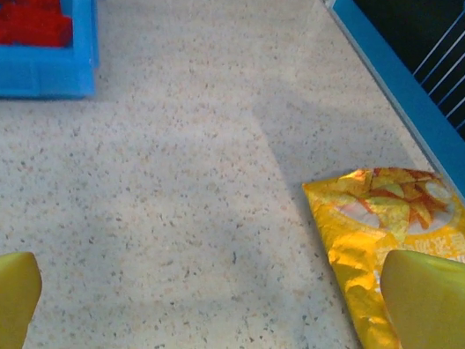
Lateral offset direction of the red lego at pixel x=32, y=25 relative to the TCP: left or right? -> With the gripper as reference, the red lego at pixel x=32, y=25 sits to the left.
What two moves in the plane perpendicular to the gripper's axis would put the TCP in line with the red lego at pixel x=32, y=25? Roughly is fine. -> In the end effector's frame, pointing the fingers straight at the red lego at pixel x=32, y=25 calls for a shift of 159 mm to the left and 29 mm up.
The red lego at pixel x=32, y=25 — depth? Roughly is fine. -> The z-distance from the camera to the red lego at pixel x=32, y=25 is 309 mm.
